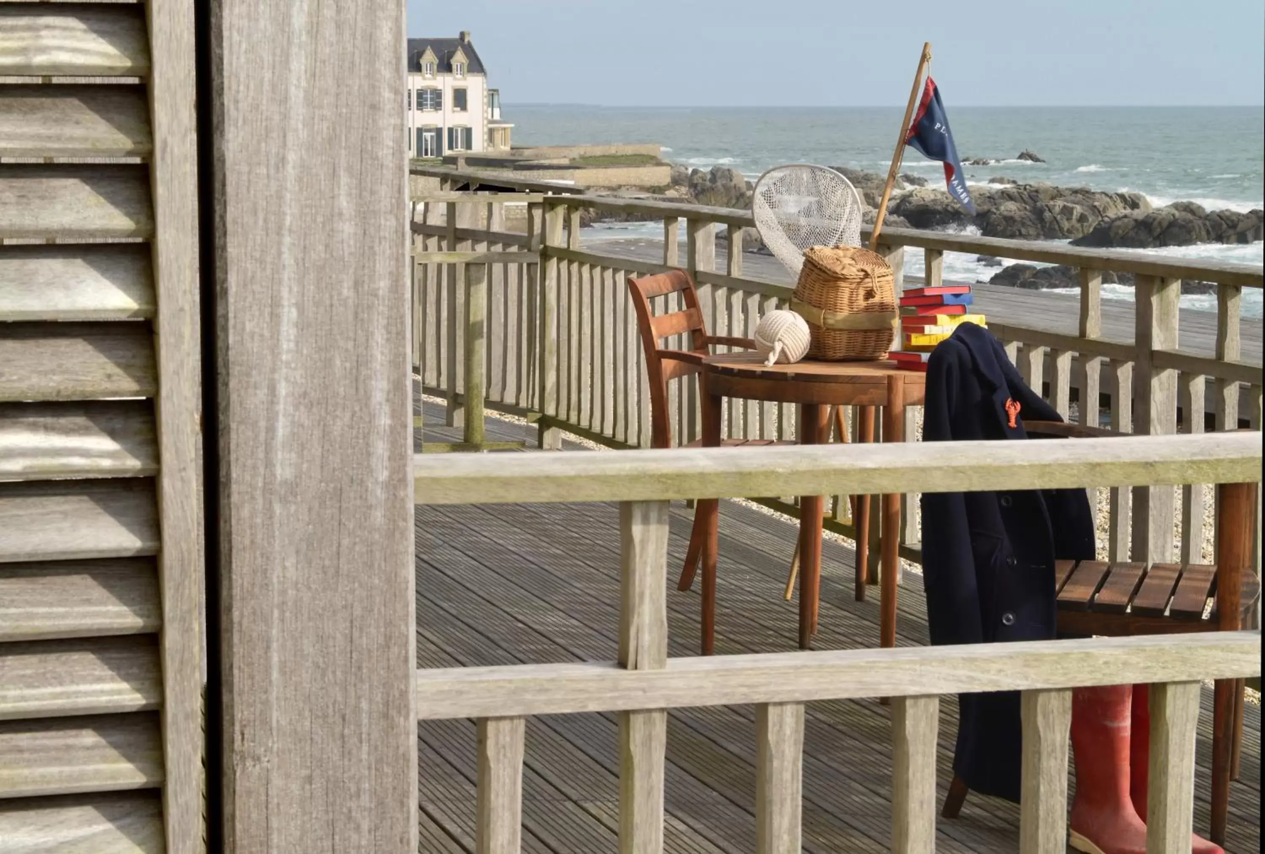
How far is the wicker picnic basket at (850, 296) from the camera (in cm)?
425.8
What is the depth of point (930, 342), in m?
4.14
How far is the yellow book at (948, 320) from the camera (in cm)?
412.5
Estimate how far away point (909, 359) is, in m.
4.14
